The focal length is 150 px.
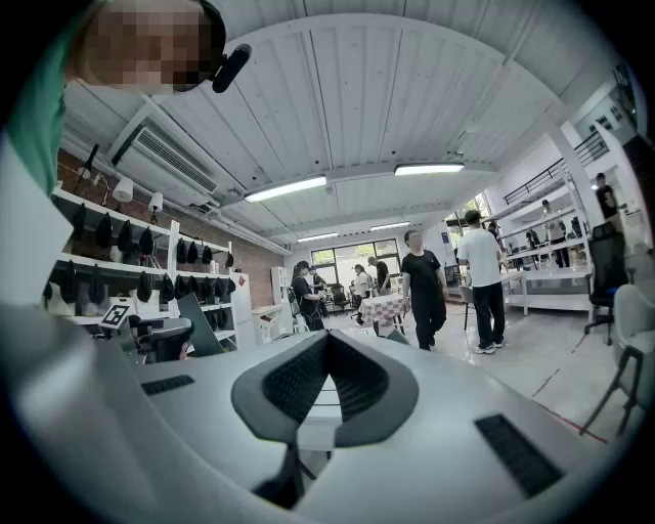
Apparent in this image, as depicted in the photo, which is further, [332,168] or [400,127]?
[332,168]

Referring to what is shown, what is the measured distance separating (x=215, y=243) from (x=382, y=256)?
15.950 feet

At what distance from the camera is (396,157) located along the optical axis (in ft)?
7.01

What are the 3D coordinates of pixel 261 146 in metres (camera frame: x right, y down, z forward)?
(-0.904, -1.462, 1.689)

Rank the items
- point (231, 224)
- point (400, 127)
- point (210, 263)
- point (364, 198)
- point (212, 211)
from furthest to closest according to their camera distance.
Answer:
point (364, 198)
point (231, 224)
point (212, 211)
point (210, 263)
point (400, 127)

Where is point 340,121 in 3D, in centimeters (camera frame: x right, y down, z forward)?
(12.0, -162.4, 149.1)

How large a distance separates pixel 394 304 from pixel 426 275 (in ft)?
2.55

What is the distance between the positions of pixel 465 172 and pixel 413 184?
1.19m

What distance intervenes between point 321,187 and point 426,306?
8.773ft

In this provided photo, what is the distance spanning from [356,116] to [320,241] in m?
4.24

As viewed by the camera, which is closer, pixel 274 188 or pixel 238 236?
pixel 274 188

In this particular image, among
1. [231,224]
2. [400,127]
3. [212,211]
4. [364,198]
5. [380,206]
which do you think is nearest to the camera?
[400,127]

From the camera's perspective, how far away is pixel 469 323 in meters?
2.21

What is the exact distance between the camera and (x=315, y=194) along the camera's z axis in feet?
10.17

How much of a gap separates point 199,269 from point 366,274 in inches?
142.06

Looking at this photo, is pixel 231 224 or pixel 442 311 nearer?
pixel 442 311

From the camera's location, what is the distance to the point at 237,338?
213.3 centimetres

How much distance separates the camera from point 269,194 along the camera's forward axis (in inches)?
84.62

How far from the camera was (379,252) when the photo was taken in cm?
524.2

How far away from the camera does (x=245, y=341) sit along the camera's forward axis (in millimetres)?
2362

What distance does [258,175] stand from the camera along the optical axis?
7.310 feet

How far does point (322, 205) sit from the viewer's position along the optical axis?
11.711ft

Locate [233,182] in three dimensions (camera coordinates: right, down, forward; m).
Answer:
(-1.579, -1.233, 2.161)
